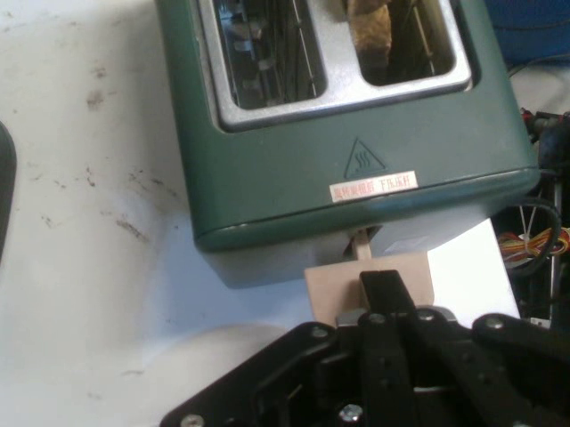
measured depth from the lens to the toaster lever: 17.5 cm
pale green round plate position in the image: pale green round plate not found
